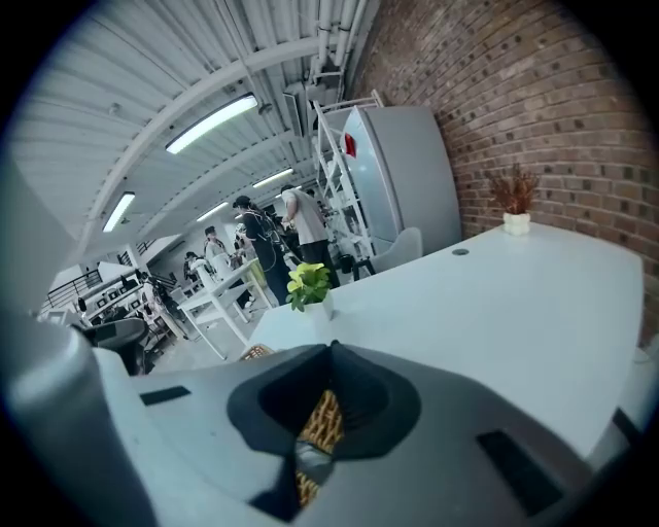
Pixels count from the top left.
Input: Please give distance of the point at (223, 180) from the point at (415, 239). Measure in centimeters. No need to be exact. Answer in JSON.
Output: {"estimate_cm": 452}
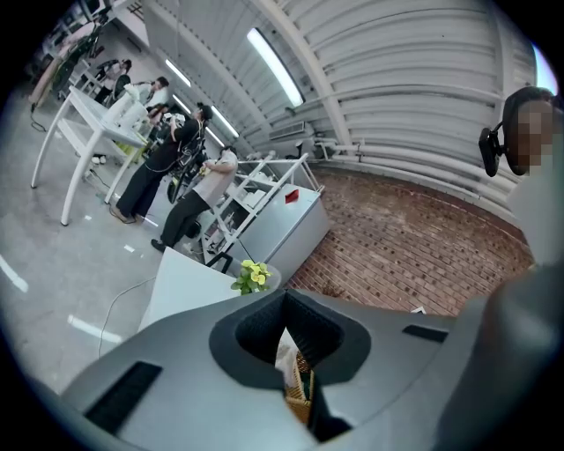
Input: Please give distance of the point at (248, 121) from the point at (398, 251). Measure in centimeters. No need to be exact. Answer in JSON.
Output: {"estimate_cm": 438}
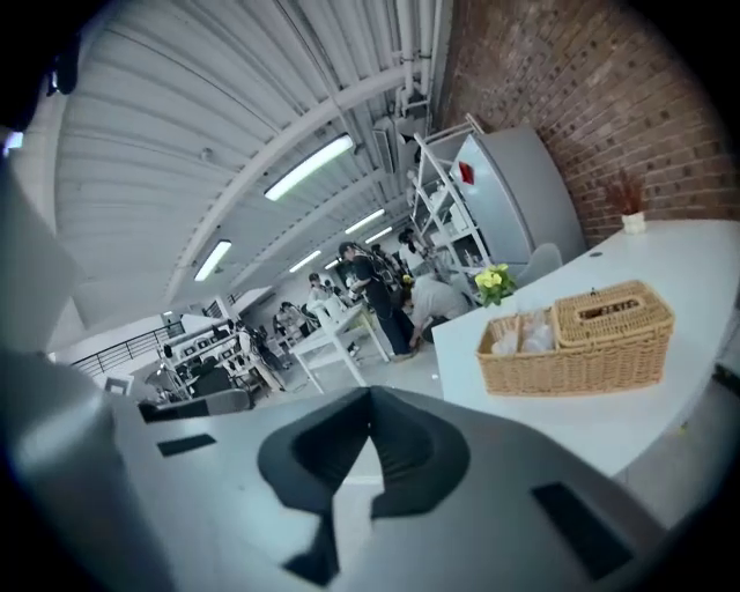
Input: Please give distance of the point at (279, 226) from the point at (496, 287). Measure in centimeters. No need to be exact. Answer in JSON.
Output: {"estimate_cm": 391}
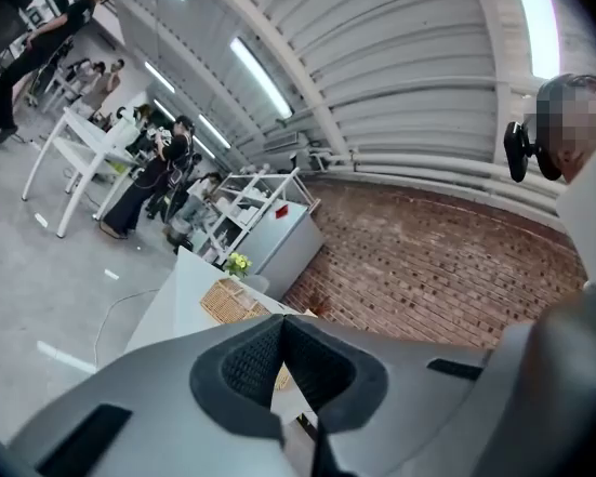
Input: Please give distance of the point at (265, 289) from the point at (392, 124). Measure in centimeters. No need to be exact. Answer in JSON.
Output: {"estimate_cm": 222}
